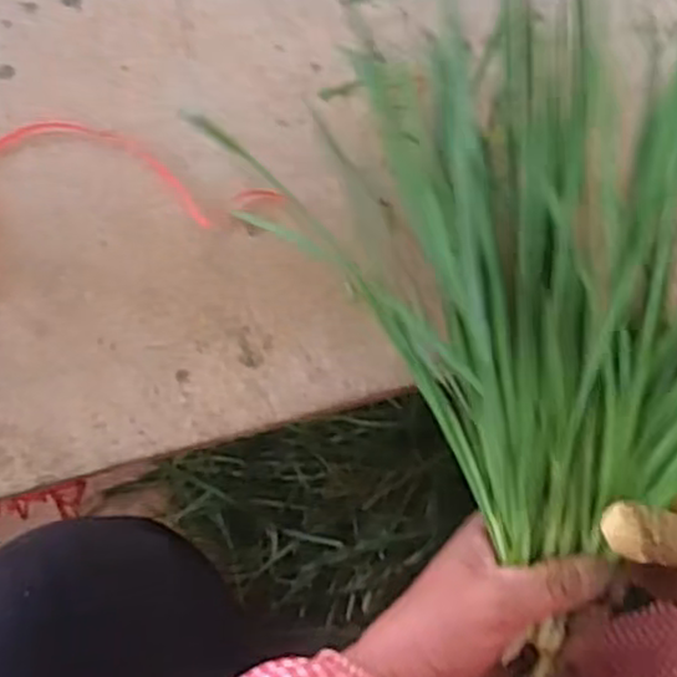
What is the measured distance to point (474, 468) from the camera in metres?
0.37

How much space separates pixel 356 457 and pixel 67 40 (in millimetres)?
414

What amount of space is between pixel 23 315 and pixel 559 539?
12.53 inches

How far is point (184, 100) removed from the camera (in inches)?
20.54

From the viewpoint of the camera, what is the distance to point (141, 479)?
83.5 cm

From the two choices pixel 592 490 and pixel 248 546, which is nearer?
pixel 592 490

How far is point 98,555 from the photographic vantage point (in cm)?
38.5

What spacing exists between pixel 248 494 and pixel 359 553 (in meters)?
0.14

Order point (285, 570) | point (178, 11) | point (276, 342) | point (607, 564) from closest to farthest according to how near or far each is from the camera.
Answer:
point (607, 564), point (276, 342), point (178, 11), point (285, 570)

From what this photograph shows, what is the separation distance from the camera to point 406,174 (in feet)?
1.64

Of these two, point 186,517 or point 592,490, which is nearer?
point 592,490

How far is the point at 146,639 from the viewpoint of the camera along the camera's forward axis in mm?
394

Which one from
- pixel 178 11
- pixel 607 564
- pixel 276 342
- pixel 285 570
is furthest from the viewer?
pixel 285 570

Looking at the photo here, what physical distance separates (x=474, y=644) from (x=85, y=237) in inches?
12.54

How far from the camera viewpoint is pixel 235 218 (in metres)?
0.49

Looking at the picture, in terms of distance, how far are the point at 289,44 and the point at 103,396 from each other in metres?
0.26

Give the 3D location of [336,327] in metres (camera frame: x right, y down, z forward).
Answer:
(0.001, -0.007, 0.470)

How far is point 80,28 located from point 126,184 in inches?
5.03

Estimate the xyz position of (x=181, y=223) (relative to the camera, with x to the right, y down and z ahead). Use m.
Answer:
(-0.092, -0.070, 0.497)

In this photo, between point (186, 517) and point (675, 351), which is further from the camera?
point (186, 517)

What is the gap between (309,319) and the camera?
473mm

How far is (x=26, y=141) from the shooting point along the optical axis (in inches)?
20.42

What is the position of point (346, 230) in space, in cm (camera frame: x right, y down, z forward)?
(0.7, -6.5, 48.0)
